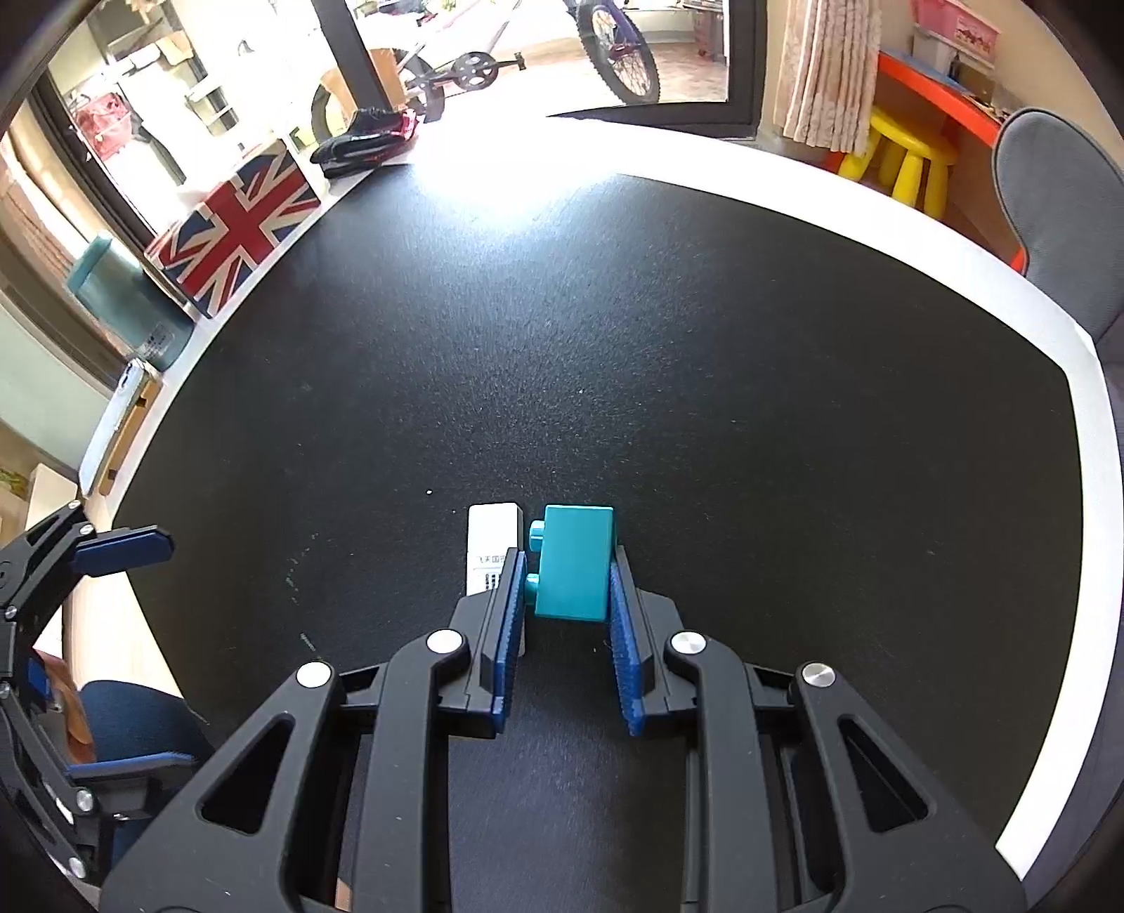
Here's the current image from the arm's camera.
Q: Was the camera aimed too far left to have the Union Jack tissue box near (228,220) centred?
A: no
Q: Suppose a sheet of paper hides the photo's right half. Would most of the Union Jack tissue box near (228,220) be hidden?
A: no
